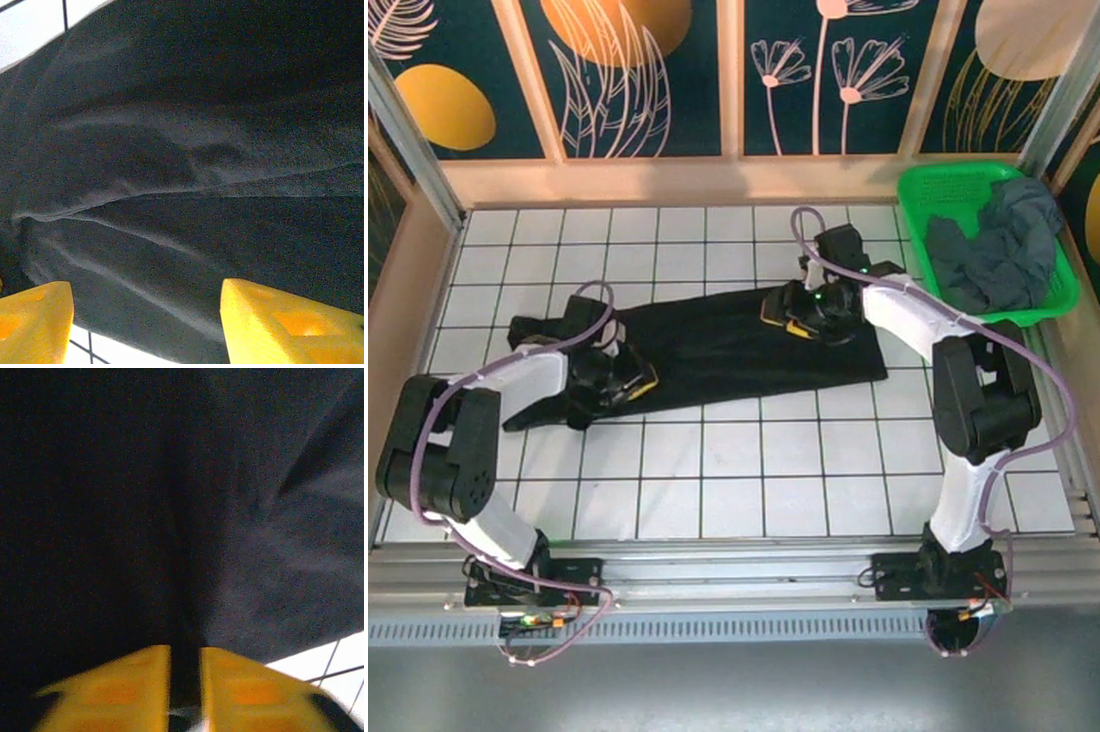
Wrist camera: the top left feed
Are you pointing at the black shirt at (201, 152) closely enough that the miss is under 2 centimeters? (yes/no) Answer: No
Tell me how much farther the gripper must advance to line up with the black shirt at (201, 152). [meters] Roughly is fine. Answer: About 0.08 meters
